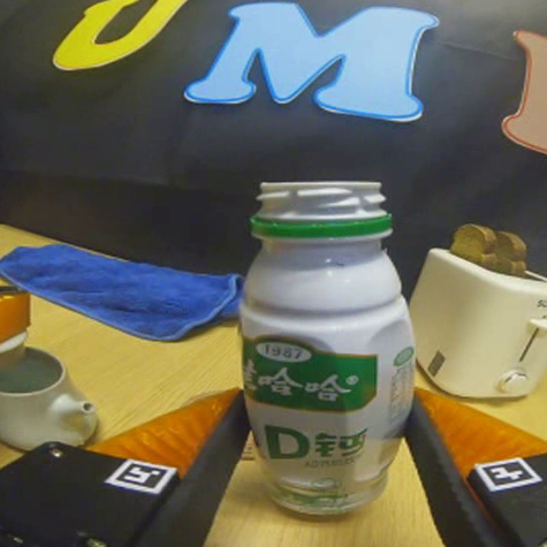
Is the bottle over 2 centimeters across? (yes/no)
yes
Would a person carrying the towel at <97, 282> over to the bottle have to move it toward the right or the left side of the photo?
right
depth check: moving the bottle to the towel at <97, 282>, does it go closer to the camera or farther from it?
farther
